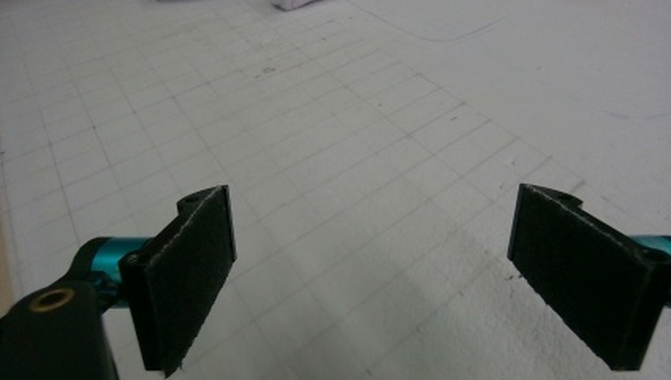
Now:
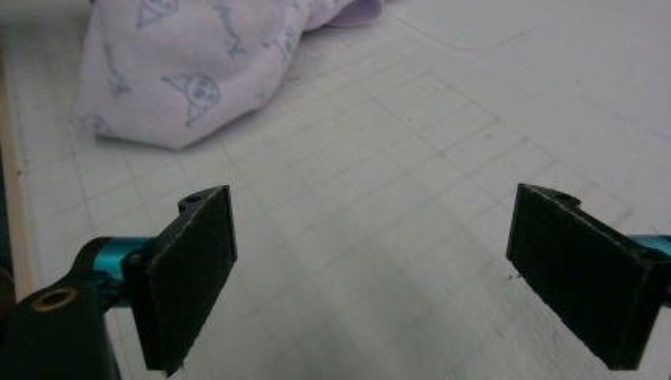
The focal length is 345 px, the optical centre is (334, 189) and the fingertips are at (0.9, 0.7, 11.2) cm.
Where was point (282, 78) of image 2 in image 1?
[256, 69]
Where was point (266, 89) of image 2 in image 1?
[241, 78]
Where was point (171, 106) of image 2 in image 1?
[147, 93]
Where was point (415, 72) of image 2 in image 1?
[386, 61]
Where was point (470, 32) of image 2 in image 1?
[439, 24]
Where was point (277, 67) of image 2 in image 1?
[250, 58]
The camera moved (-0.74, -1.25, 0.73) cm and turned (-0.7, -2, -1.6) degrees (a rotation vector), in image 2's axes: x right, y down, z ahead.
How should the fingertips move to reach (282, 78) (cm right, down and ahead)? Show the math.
Match in image 1: (256, 69)
Lens distortion: small
Without the rotation = (256, 69) rotated by (0.7, 2, 1.6) degrees = (272, 63)
Parallax in y = 63 − 78 = -15 px
Pixels from centre = 63 − 189 = -126 px
Depth = (focal length × move down − pixels from centre × move ahead) / parallax = (345 × (-1.25) − (-126) × 0.73) / (-15) = (-431.25 − (-91.98)) / (-15) = -339.27 / (-15) = 22.6 cm
Right of the camera = (x − centre x) × depth / focal length = (282 − 334) × 22.6 / 345 = -3.4 cm
Down from the camera = (y − centre y) × depth / focal length = (78 − 189) × 22.6 / 345 = -7.3 cm
From the fingertips = (right, down, depth) − fingertips = (-3.4, -7.3, 22.6) − (0.9, 0.7, 11.2) = (-4.3, -8.0, 11.4) cm
Between the fingers? no
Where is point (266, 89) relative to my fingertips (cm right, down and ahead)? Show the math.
Match in image 1: (241, 78)
Lens distortion: small
Without the rotation = (241, 78) rotated by (0.7, 2, 1.6) degrees = (257, 72)
Parallax in y = 72 − 89 = -17 px
Pixels from centre = 72 − 189 = -117 px
Depth = (focal length × move down − pixels from centre × move ahead) / parallax = (345 × (-1.25) − (-117) × 0.73) / (-17) = (-431.25 − (-85.41)) / (-17) = -345.84 / (-17) = 20.3 cm
Right of the camera = (x − centre x) × depth / focal length = (266 − 334) × 20.3 / 345 = -4.0 cm
Down from the camera = (y − centre y) × depth / focal length = (89 − 189) × 20.3 / 345 = -5.9 cm
From the fingertips = (right, down, depth) − fingertips = (-4.0, -5.9, 20.3) − (0.9, 0.7, 11.2) = (-4.9, -6.6, 9.1) cm
Between the fingers? no
